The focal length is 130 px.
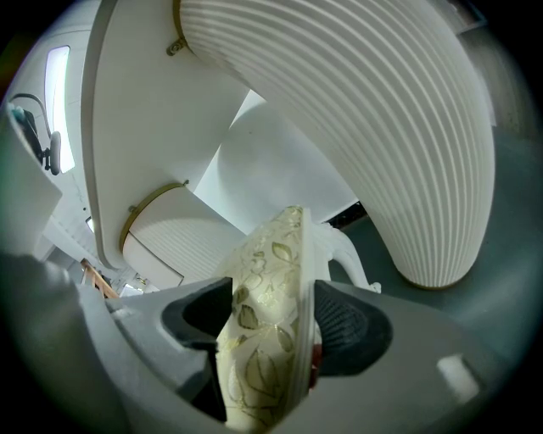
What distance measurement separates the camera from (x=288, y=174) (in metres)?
0.54

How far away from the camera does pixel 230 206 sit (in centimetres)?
61.9

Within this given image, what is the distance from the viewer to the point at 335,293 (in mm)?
61

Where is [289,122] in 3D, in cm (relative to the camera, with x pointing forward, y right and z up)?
(41.4, 6.3, 35.0)

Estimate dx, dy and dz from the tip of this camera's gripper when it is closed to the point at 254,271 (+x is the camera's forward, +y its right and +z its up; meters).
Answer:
(-0.009, -0.007, 0.008)

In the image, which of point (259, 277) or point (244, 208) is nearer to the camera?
point (259, 277)

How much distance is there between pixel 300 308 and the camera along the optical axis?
0.08m

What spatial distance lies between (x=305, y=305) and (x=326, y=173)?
520 millimetres

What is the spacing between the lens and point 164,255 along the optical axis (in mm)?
304

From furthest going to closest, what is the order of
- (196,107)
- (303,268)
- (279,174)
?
(279,174)
(196,107)
(303,268)

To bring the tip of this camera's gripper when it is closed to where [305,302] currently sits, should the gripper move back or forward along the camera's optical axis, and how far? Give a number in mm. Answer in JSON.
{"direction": "back", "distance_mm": 28}

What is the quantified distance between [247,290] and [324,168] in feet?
1.71

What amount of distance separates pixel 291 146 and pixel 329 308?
51.6 centimetres

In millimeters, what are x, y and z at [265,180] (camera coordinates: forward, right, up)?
(588, -36, 166)

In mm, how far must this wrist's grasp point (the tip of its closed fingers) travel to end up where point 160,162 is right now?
411

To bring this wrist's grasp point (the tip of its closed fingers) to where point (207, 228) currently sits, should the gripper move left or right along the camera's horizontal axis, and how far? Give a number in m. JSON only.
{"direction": "left", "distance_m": 0.215}

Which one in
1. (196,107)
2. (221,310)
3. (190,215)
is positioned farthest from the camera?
(190,215)

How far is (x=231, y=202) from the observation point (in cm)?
62.7

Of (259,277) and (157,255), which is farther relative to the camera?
(157,255)

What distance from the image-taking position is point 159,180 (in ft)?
1.05

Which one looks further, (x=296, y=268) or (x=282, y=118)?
(x=282, y=118)

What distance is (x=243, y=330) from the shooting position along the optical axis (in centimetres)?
7.5

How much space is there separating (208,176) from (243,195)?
0.676ft

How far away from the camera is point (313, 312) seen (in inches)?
2.98

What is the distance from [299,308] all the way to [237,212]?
23.52 inches

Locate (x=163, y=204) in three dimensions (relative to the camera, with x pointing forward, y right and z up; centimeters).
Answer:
(33.3, -34.6, 3.7)

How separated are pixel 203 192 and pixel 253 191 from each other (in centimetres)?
24.6
